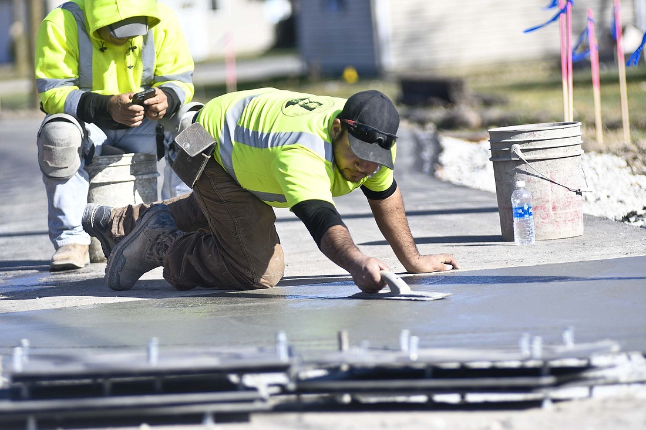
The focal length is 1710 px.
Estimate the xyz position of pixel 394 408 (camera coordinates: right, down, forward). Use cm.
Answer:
(24, 66, 581)

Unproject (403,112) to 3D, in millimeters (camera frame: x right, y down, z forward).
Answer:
(1495, -1902, 31656)

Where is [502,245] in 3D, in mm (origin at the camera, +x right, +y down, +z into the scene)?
(1136, 193, 10828)

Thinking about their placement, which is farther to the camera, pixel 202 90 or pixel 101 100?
pixel 202 90

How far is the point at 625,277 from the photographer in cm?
841

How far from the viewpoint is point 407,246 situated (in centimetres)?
917

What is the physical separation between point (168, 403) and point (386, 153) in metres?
2.54

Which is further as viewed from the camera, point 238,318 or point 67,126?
point 67,126

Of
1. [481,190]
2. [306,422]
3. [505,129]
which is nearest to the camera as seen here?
[306,422]

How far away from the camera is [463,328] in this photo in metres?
6.93

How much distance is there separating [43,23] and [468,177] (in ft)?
24.7

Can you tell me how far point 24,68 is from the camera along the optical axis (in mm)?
77375

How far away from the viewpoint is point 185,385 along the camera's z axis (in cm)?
605

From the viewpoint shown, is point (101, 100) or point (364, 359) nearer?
point (364, 359)

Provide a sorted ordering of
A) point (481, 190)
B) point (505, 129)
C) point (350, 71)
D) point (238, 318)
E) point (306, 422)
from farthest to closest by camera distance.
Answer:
point (350, 71) > point (481, 190) > point (505, 129) > point (238, 318) > point (306, 422)

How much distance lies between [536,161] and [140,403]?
5.58m

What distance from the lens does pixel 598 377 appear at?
18.9 feet

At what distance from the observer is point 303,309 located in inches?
320

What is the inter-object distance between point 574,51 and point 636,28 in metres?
19.0

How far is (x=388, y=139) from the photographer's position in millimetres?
7762

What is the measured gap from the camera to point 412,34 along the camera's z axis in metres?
43.3

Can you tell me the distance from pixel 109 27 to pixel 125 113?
56 centimetres

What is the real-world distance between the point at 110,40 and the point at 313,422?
5853 millimetres
